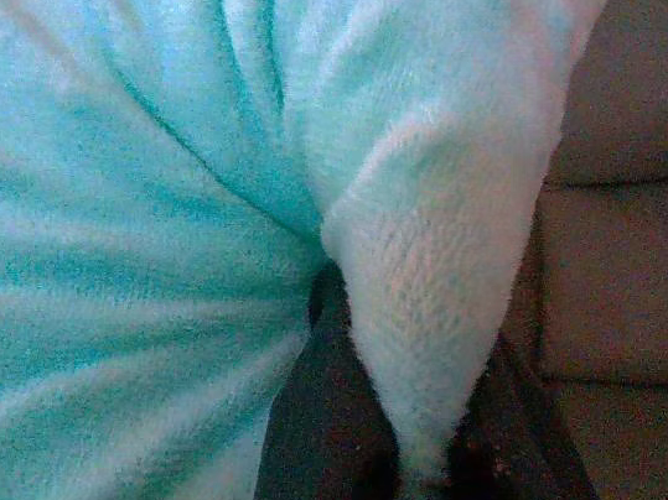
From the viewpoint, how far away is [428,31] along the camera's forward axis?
6.2 cm

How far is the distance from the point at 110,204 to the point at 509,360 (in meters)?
0.072

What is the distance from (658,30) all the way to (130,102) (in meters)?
0.599

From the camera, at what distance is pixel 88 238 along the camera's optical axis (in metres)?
0.089

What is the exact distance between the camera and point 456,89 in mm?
60

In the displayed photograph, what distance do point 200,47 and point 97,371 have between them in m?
0.058

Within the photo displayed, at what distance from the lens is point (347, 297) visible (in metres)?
0.070

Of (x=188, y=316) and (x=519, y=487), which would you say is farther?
(x=188, y=316)

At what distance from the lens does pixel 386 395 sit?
6.2 cm

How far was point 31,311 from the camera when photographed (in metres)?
0.085

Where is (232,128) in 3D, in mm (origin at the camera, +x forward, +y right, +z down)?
(90, -18, -22)

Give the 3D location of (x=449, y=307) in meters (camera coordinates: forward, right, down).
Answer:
(0.058, 0.013, 0.007)

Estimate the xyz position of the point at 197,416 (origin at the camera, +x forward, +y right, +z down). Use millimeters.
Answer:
(86, -23, 28)

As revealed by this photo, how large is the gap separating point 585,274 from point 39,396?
0.598 meters

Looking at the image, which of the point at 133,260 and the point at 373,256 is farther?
the point at 133,260

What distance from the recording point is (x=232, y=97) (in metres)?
0.088

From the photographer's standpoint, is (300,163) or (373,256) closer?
(373,256)

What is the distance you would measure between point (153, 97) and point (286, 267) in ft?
0.133

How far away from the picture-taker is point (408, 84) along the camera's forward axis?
0.203 ft

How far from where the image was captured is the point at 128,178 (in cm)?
9.2
